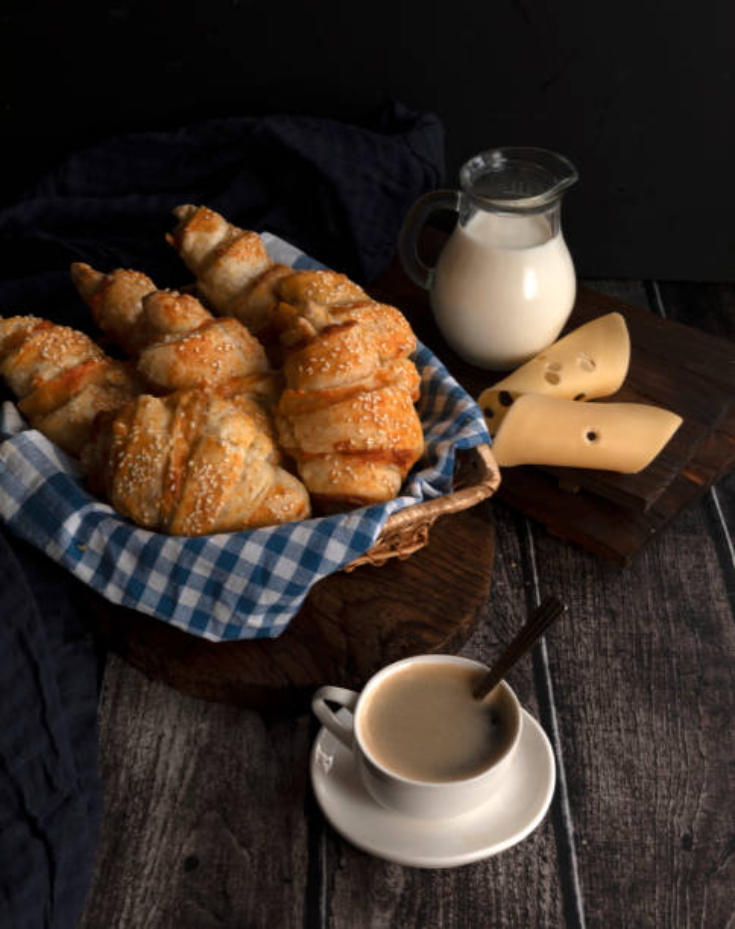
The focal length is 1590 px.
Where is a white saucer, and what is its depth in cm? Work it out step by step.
Pixel: (436, 835)
Opposite edges: (324, 811), (548, 802)
Span in pixels = sqrt((548 - 324)^2 + (811 - 802)^2) = 224 px
Real span: about 13.4 cm
Distance = focal length * real span / span in pixels = 1590 * 13.4 / 224 = 95.1 cm
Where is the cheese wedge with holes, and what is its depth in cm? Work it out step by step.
Pixel: (582, 434)
Opposite edges: (497, 434), (673, 433)
Span in pixels = sqrt((673 - 497)^2 + (434 - 433)^2) = 176 px
Real span: about 12.6 cm
Distance = focal length * real span / span in pixels = 1590 * 12.6 / 176 = 113.8 cm
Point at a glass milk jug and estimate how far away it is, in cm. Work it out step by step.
Pixel: (498, 257)
Opposite edges: (489, 368), (509, 148)
Span in pixels = sqrt((509 - 489)^2 + (368 - 148)^2) = 221 px
Real span: about 16.9 cm
Distance = focal length * real span / span in pixels = 1590 * 16.9 / 221 = 121.6 cm
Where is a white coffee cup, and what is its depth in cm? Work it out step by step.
Pixel: (407, 787)
Opposite edges: (312, 708), (500, 780)
Span in pixels = sqrt((500 - 312)^2 + (780 - 708)^2) = 201 px
Real span: about 11.8 cm
Distance = focal length * real span / span in pixels = 1590 * 11.8 / 201 = 93.3 cm
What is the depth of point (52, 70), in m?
1.36
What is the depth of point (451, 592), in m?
1.08
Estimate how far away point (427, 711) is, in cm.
96.1
